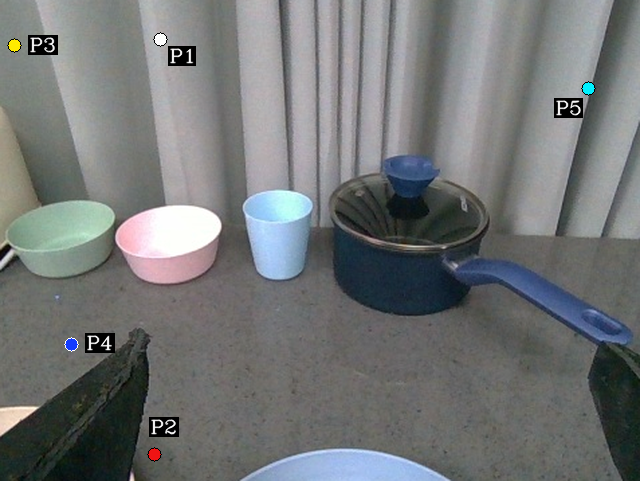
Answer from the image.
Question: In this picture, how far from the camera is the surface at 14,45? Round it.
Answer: 63 centimeters

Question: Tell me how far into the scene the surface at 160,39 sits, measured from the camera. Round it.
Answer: 58 centimeters

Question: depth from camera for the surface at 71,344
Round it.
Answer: 51 centimeters

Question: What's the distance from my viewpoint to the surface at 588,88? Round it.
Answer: 59 centimeters

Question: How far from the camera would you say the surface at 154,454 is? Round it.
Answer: 41 centimeters

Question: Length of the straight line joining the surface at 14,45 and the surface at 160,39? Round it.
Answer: 20 centimeters

